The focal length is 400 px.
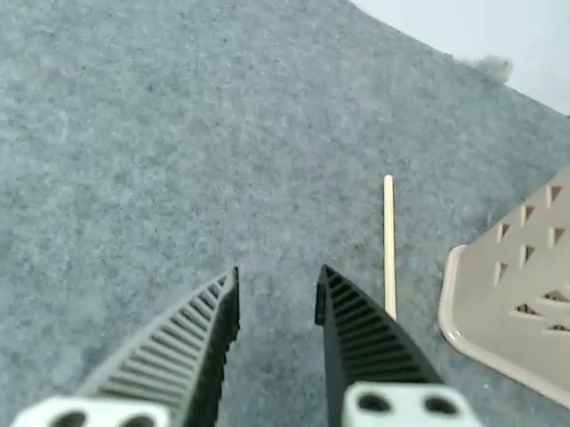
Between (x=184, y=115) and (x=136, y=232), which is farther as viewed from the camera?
(x=184, y=115)

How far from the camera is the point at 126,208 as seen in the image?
21.8 cm

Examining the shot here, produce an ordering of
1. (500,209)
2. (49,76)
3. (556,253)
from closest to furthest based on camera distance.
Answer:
(556,253)
(49,76)
(500,209)

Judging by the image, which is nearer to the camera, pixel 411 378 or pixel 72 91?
pixel 411 378

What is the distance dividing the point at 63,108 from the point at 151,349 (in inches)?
8.07

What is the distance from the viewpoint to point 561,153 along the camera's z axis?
340mm

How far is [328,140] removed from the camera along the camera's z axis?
11.07 inches

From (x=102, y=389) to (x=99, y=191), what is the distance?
0.532ft

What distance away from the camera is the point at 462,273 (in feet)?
0.759

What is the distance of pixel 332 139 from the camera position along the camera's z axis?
283 mm

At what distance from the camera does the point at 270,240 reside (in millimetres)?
229

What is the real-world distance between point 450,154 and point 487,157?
0.034 meters

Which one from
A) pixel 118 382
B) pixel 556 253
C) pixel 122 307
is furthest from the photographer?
pixel 122 307

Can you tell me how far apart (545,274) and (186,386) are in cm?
15.5

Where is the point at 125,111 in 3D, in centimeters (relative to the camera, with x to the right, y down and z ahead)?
(-9.9, -6.4, 25.1)

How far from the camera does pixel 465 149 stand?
311mm

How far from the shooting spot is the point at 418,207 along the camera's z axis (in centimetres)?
26.9

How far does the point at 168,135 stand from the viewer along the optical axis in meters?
0.250

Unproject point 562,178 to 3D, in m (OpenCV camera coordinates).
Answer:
(0.127, -0.016, 0.183)

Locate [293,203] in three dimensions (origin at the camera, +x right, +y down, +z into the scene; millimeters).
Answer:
(6, -7, 246)

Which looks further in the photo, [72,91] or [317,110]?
[317,110]

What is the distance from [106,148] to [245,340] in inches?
5.36
